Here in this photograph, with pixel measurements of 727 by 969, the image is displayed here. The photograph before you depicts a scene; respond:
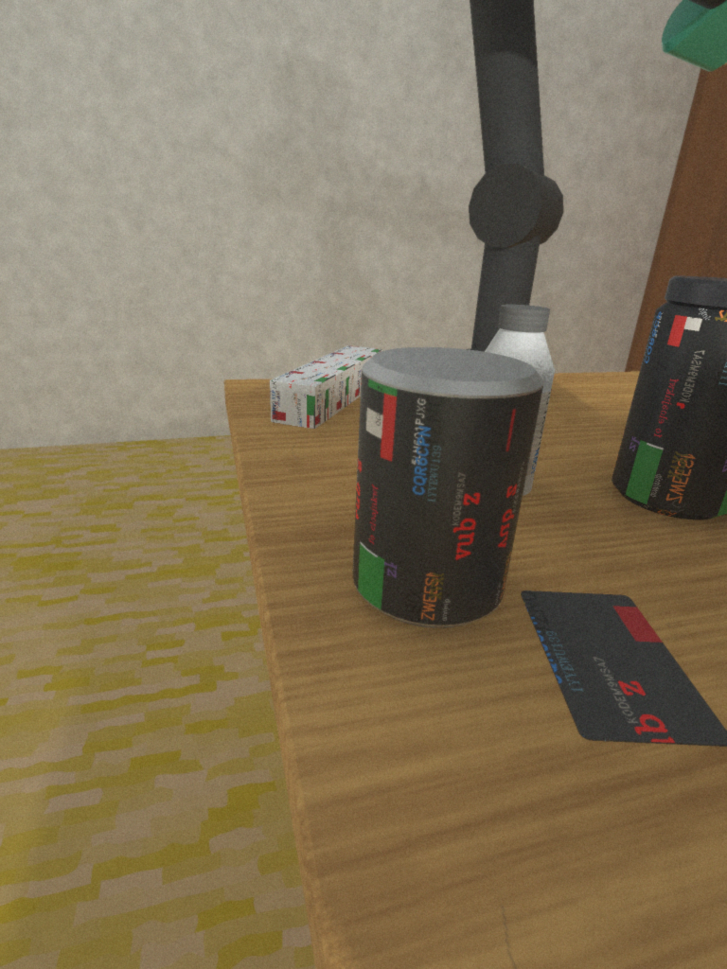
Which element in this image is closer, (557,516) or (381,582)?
(381,582)

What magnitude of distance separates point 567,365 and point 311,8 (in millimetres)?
2309

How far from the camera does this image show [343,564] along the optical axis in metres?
0.277

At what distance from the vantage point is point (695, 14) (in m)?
0.393

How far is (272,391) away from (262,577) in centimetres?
24.5

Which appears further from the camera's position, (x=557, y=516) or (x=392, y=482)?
(x=557, y=516)

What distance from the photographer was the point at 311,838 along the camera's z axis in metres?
0.150

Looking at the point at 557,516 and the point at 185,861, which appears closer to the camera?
the point at 557,516

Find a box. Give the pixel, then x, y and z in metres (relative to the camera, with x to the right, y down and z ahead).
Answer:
(318,388), at (-0.039, -0.083, 0.461)

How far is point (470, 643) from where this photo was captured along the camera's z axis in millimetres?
227

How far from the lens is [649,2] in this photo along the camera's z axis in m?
2.688

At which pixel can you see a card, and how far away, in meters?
(618, 672), 0.214 meters

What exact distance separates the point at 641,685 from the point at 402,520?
4.44 inches

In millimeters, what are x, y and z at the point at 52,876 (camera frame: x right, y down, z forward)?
(-528, 666, 903)

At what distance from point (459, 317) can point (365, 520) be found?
3.049 m

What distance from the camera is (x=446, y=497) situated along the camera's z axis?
0.667 feet

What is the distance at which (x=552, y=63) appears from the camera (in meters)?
2.662

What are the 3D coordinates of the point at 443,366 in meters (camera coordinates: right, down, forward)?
(0.032, -0.046, 0.210)

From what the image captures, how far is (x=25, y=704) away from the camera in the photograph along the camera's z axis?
122.3 cm
